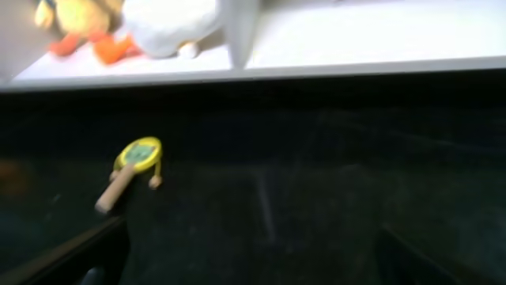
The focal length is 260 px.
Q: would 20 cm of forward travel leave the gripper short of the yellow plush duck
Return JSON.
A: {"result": true}
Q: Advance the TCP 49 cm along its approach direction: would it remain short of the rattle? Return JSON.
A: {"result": false}
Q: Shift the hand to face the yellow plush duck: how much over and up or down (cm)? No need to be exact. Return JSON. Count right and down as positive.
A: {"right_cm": -24, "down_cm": -6}
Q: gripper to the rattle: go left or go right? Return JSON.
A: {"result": "left"}
